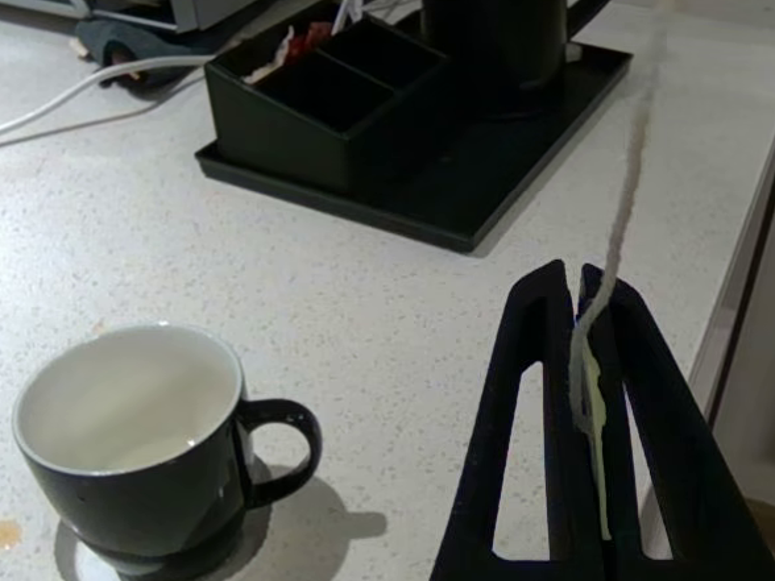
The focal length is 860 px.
Input: Looking at the picture, what's the actual width of the cup at (137, 447)? A rough figure will do. Answer in a sentence.
Output: The width of the cup at (137, 447) is 9 cm.
Input: how far away is the cup at (137, 447) from the camera in this shot
A rough figure will do. Answer in a sentence.
Output: The cup at (137, 447) sits 35 cm from the camera.
